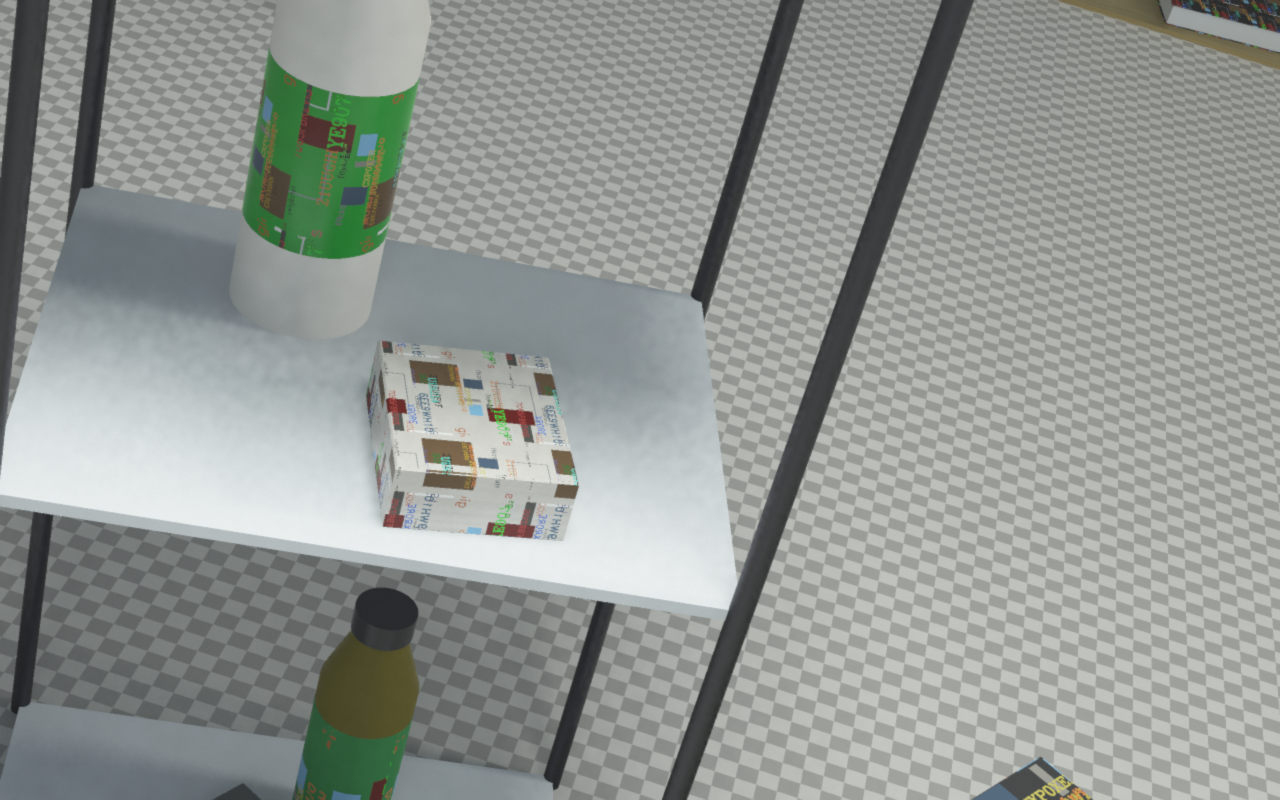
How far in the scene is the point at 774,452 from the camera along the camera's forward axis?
1508 millimetres

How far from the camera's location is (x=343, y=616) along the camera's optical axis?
1268 millimetres

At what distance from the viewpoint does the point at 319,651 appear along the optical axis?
4.067ft

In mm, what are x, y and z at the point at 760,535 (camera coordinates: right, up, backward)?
(44, -50, -818)

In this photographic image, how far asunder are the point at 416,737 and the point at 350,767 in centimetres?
13.8

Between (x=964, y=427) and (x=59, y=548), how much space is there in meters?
0.66

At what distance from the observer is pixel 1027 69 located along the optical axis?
2.14 metres

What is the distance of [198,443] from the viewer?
846 millimetres

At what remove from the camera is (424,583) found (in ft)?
4.29

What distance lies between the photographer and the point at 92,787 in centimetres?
111.1

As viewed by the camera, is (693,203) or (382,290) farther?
(693,203)

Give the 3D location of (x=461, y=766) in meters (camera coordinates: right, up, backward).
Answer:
(-0.095, -0.195, -1.186)

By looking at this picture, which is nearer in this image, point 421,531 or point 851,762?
point 421,531

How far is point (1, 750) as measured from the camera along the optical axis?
1.12 metres

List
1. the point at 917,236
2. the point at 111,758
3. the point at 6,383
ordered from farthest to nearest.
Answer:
the point at 917,236 > the point at 111,758 > the point at 6,383

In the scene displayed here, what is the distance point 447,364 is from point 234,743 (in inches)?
14.46

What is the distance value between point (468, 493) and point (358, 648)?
0.24m
